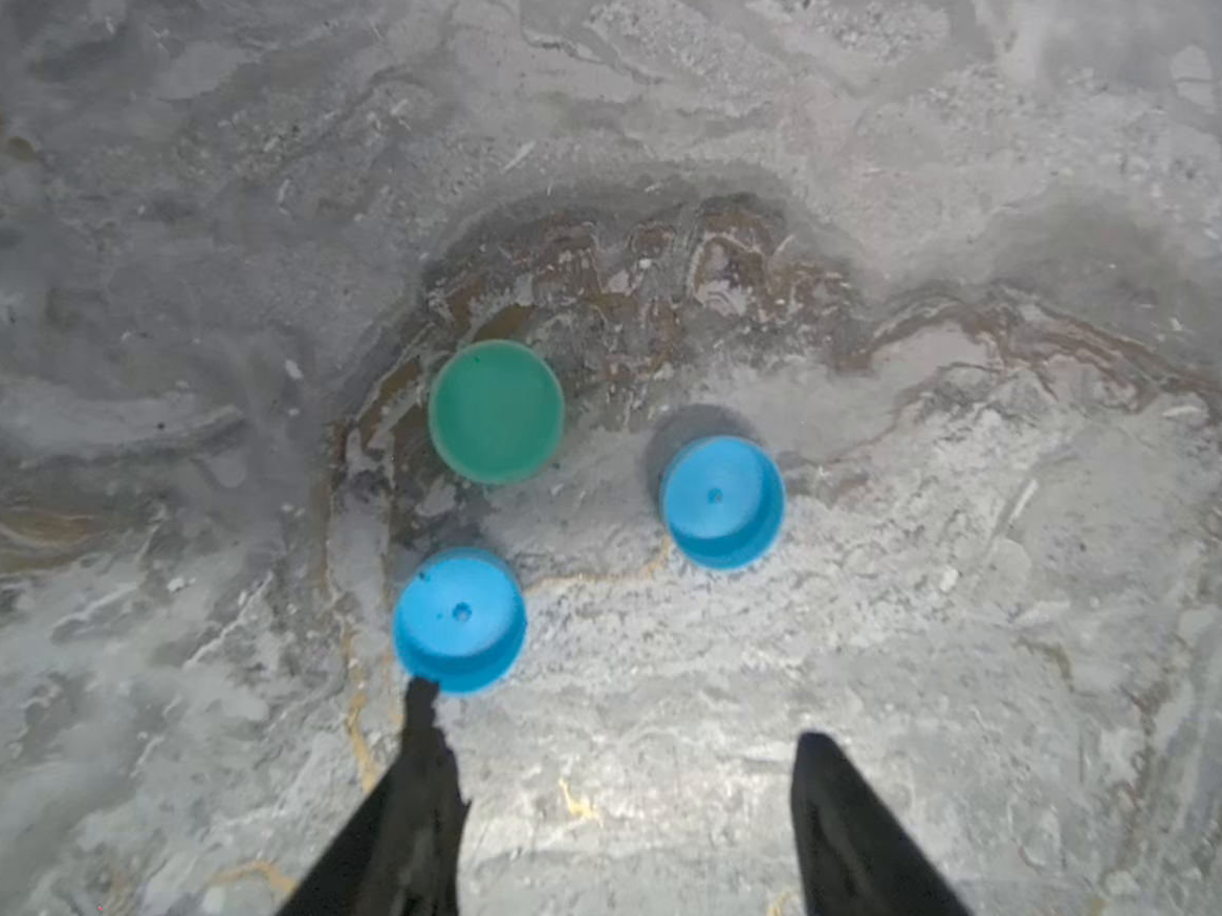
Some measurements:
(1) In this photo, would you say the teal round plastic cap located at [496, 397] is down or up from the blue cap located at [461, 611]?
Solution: up
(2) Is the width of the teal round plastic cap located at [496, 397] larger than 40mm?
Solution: No
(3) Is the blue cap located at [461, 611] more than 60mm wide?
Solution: No
